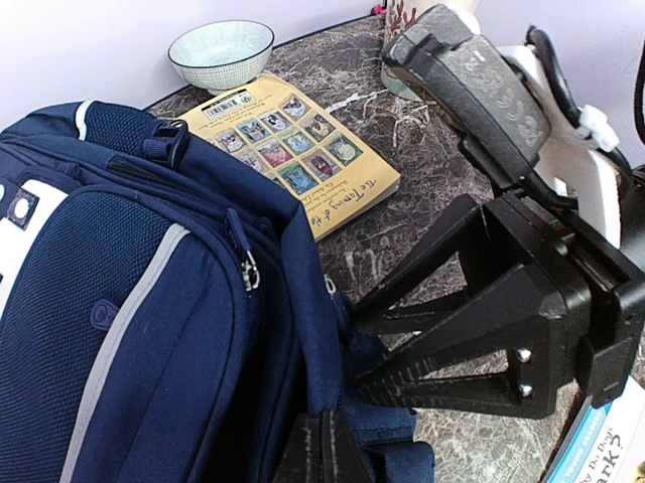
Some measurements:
<question>Could you check which is nearer to the camera, the spot at (134, 335) or the spot at (503, 23)?</question>
<answer>The spot at (134, 335), I think.</answer>
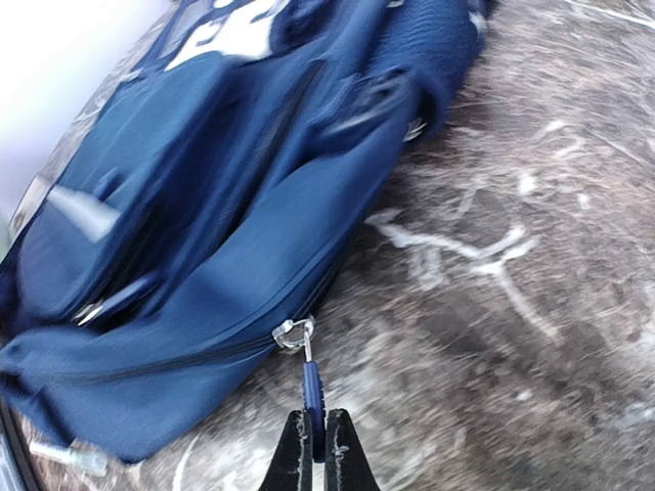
<question>Could you check which is nearer to the camera, the spot at (317, 404) or the spot at (423, 325)?</question>
<answer>The spot at (317, 404), I think.</answer>
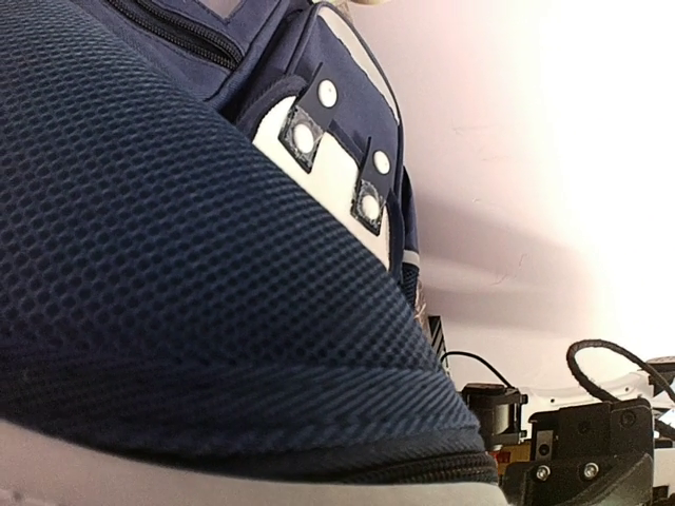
<question>Could you check which is nearer to the camera, the spot at (566, 175) or the spot at (373, 127)?</question>
<answer>The spot at (373, 127), I think.</answer>
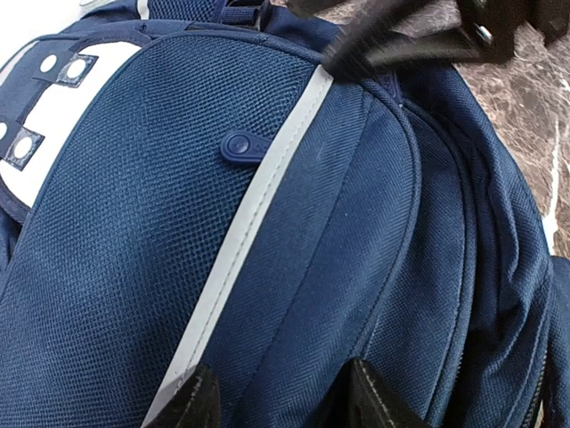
<question>Could you check which is nearer to the camera, the spot at (28, 218) or the spot at (204, 390)?</question>
<answer>The spot at (204, 390), I think.</answer>
